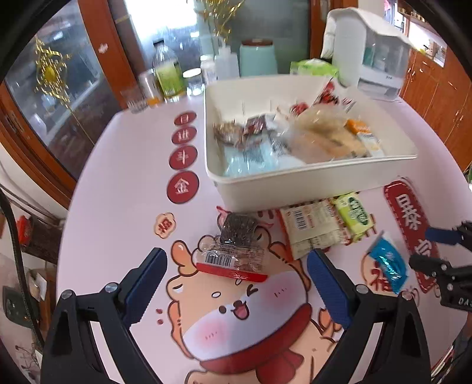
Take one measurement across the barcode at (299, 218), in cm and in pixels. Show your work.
True size ≈ 2.5 cm
Edges: (296, 210), (303, 229)
Size in the image = √((303 − 296)² + (229 − 210)²) = 20 px
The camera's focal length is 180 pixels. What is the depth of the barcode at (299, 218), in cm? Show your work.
Distance = focal length × true size ÷ size in the image = 180 × 2.5 ÷ 20 = 22.5 cm
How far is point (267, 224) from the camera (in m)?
0.233
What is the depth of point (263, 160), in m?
0.238
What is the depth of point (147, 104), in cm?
44.9
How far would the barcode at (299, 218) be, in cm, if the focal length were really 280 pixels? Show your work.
Distance = focal length × true size ÷ size in the image = 280 × 2.5 ÷ 20 = 35.0 cm
